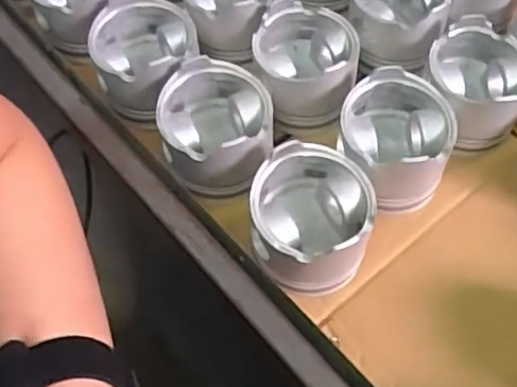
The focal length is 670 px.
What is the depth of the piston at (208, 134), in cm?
55.0
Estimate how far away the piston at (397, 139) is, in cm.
56.3
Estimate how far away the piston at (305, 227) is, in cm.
51.7
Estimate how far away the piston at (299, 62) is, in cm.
59.8
